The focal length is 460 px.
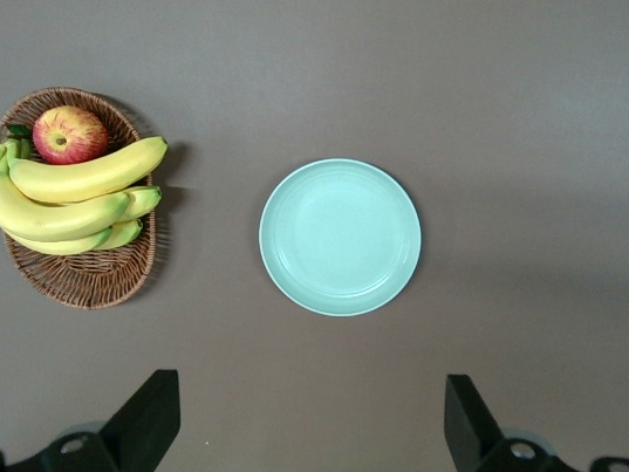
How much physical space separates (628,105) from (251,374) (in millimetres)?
586

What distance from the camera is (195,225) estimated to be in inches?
23.73

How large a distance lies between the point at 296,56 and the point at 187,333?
39.4cm

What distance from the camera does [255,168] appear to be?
1.885 ft

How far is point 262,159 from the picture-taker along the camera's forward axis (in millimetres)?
571

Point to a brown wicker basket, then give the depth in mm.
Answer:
(86, 282), 625 mm

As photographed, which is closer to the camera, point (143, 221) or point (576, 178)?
point (576, 178)

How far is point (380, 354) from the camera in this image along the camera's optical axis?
2.006 feet

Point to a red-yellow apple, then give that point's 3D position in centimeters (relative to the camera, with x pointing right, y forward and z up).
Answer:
(70, 135), at (-27.2, 52.0, 11.3)

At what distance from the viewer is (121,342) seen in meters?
0.659

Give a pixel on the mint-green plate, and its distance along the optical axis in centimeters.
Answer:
(340,236), 57.7 centimeters

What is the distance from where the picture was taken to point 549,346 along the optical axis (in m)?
0.578

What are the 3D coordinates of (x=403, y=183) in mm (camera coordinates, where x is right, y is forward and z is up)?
(110, 555, 65)

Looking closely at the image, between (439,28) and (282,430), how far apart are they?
1.875 feet

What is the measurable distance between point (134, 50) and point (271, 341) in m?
0.409

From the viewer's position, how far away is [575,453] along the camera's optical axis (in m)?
0.608

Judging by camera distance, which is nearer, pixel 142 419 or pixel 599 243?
pixel 142 419

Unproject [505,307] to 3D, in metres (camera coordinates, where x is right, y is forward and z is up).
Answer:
(0.247, 0.574, -0.092)

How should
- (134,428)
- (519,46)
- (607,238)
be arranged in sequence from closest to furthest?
(134,428) < (519,46) < (607,238)

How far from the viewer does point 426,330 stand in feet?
1.951
